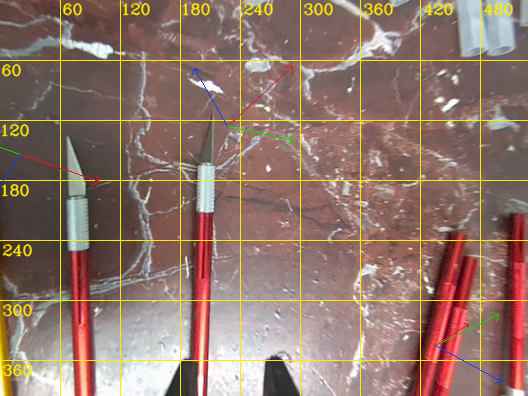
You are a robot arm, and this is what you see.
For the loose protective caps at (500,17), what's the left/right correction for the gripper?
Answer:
6.2 in to the right
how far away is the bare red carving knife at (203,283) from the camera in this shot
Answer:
Approximately 6.4 in
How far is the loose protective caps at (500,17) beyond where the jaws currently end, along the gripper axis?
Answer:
Approximately 6.3 in
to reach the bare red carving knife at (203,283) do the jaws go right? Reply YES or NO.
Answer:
NO
